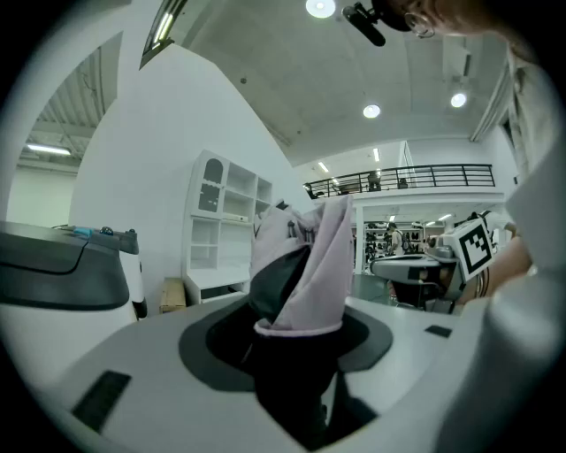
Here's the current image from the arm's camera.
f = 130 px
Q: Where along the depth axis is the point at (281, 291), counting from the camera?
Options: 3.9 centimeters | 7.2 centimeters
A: 7.2 centimeters
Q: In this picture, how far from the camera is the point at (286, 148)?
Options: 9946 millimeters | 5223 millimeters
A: 5223 millimeters
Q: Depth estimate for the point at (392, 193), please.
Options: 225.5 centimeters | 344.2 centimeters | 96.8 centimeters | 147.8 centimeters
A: 344.2 centimeters
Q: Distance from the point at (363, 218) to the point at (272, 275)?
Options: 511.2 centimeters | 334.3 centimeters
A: 511.2 centimeters
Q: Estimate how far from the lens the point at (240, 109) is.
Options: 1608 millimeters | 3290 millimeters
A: 1608 millimeters
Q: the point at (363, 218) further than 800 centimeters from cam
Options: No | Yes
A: No
